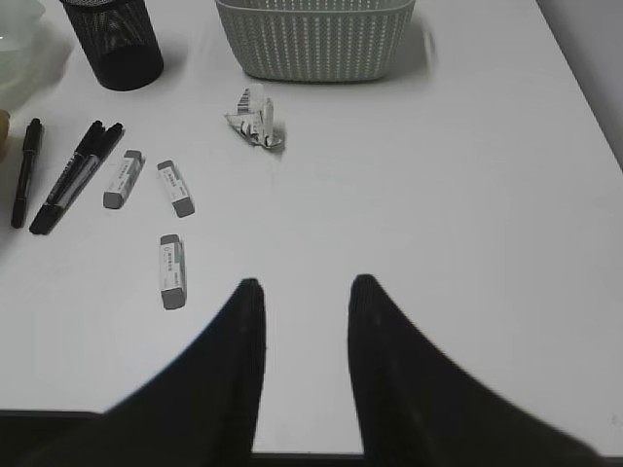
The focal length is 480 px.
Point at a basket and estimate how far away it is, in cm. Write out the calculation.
Position in the image: (312, 41)
Endpoints: (228, 40), (400, 40)
Span in pixels = 400 - 228 = 172 px
Actual span: about 17.1 cm
Depth = focal length * actual span / span in pixels = 480 * 17.1 / 172 = 47.7 cm
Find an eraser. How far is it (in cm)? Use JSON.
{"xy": [176, 187], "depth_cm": 41.5}
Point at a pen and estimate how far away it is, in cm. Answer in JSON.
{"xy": [31, 146], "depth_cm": 45.3}
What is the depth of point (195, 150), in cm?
45.5
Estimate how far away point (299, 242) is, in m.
0.39
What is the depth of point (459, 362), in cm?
32.5
